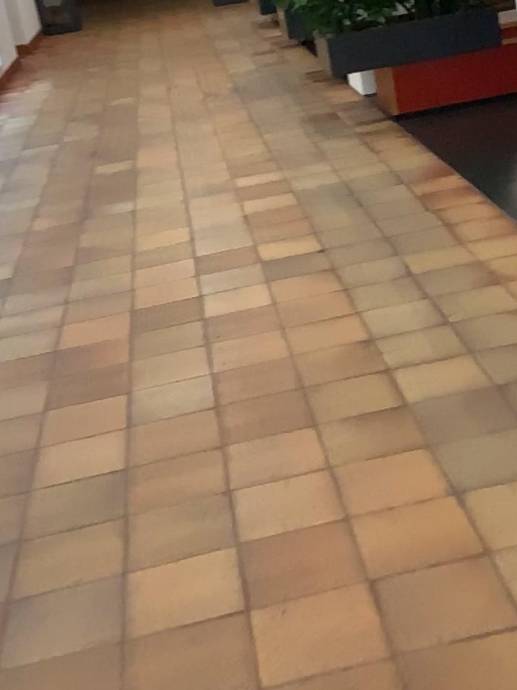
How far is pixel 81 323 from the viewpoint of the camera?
13.5 feet

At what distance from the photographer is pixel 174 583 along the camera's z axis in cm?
251

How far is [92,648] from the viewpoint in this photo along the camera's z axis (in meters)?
2.37

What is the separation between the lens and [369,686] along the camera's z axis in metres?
2.09

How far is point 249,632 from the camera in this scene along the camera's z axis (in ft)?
7.58

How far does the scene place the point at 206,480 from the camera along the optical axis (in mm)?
2901

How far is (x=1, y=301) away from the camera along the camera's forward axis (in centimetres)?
451

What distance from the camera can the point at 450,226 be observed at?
437cm

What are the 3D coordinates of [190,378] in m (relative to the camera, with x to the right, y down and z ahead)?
(-0.20, 0.10, 3.52)

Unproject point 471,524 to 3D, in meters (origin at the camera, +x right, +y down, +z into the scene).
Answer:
(0.46, 0.39, 2.50)

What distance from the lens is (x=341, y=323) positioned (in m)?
3.69

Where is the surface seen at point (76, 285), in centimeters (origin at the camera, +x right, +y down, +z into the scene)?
(-71, -23, 453)
